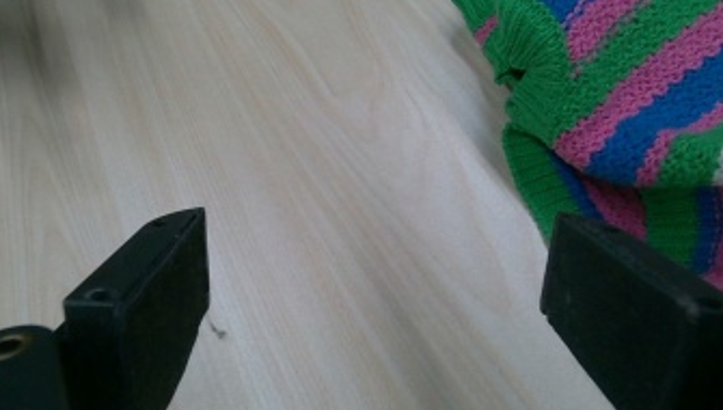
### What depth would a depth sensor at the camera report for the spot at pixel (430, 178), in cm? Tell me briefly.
Approximately 20.8 centimeters.

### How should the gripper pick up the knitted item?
Pinch a fold and lift gently

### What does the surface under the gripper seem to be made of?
It looks like light wood or a wood-grain laminate.

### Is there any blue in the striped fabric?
Yes, some of its stripes are blue.

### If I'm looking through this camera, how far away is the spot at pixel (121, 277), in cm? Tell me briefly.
I'd say 6.7 centimeters.

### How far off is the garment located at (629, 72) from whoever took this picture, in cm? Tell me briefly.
It's roughly 16.6 centimeters from the lens.

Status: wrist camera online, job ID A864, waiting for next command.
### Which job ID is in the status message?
The job ID is A864.

